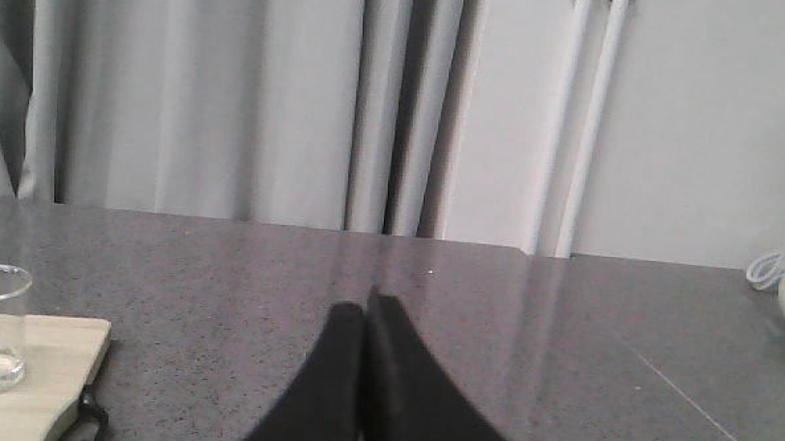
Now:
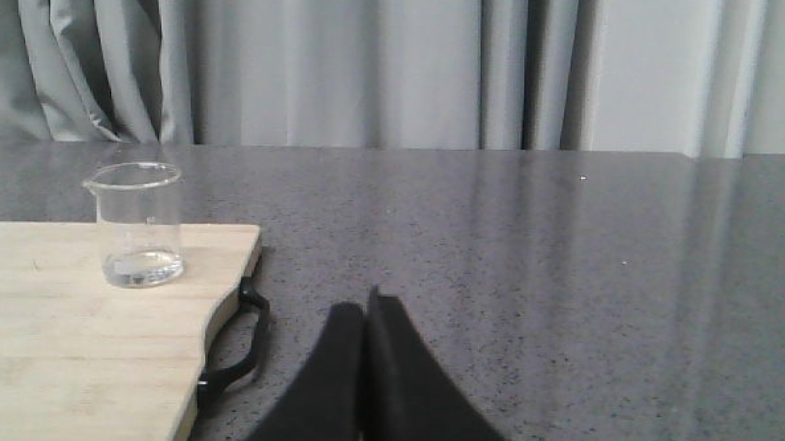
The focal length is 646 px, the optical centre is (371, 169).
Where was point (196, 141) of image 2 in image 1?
[57, 199]
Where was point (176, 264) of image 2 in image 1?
[17, 369]
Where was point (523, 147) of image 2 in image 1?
[384, 231]
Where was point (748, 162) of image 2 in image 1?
[574, 262]
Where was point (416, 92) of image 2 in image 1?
[288, 171]
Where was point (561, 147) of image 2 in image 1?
[418, 234]
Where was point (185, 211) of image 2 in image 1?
[35, 290]
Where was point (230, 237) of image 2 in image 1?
[78, 335]
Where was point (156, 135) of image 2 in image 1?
[14, 190]
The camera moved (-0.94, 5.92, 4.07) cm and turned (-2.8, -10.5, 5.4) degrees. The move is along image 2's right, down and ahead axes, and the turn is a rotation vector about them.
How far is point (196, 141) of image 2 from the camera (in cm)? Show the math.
In image 1: (57, 199)
Lens distortion: small
Without the rotation = (57, 199) rotated by (2.8, 10.5, -5.4) degrees = (195, 188)
Disparity in y = 188 - 141 = 47 px
Pixels from centre = 188 - 169 = 19 px
Depth = (focal length * move down - pixels from centre * move ahead) / disparity = (646 * 5.92 - 19 * 4.07) / 47 = (3824.32 - 77.33) / 47 = 3746.99 / 47 = 79.7 cm
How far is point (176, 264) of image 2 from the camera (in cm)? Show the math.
In image 1: (17, 369)
Lens distortion: small
Without the rotation = (17, 369) rotated by (2.8, 10.5, -5.4) degrees = (178, 346)
Disparity in y = 346 - 264 = 82 px
Pixels from centre = 346 - 169 = 177 px
Depth = (focal length * move down - pixels from centre * move ahead) / disparity = (646 * 5.92 - 177 * 4.07) / 82 = (3824.32 - 720.39) / 82 = 3103.93 / 82 = 37.9 cm
